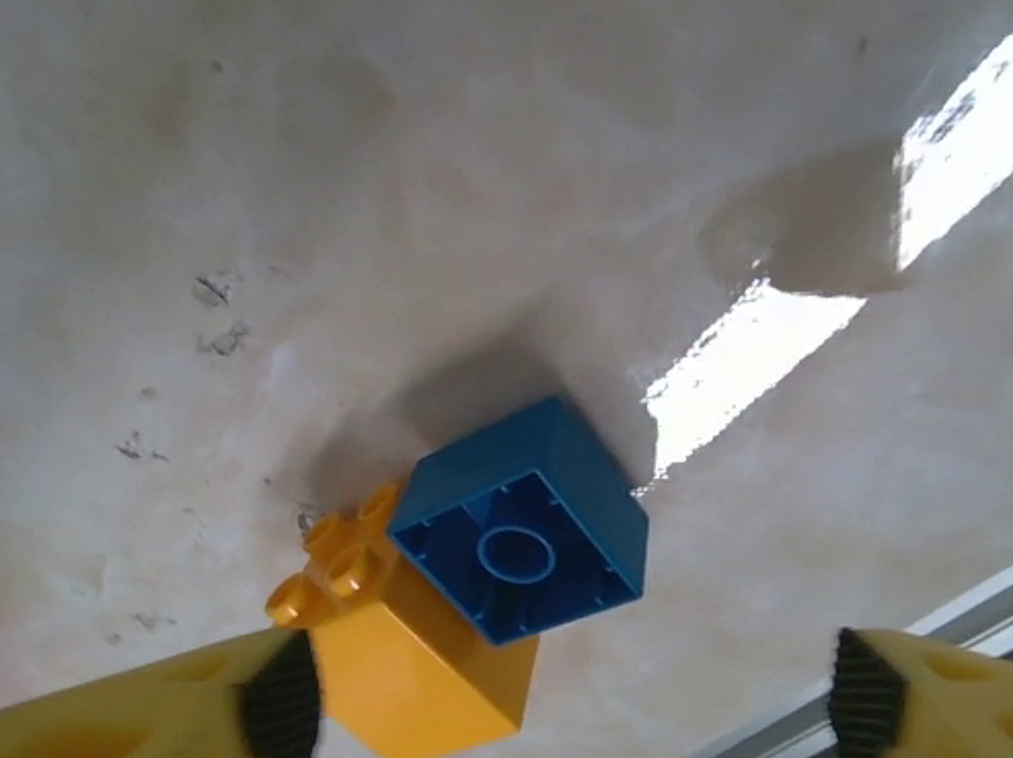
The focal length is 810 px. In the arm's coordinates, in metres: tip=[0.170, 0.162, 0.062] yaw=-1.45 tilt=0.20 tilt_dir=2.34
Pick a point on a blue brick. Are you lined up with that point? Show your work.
Blue brick: pixel (518, 526)
Going straight down, the gripper lands at: (628, 395)
Error right in the image ≈ -0.015 m
Error up in the image ≈ -0.011 m
Image right, in the arm's axes = (cos(yaw), sin(yaw)) = (cos(-1.45), sin(-1.45)) = (0.121, -0.993)
Image up, in the arm's axes = (-sin(yaw), cos(yaw)) = (0.993, 0.121)
Move = error right × image right + error up × image up = -0.015 × (0.121, -0.993) + (-0.011) × (0.993, 0.121) = (-0.013, 0.014) m
Goal = tip + move = (0.170, 0.162) + (-0.013, 0.014) = (0.157, 0.176) m
Length of the move = √((-0.013)² + 0.014²) = 0.019 m
Lined up (within 0.02 m)? 0.019 < 0.02, so yes
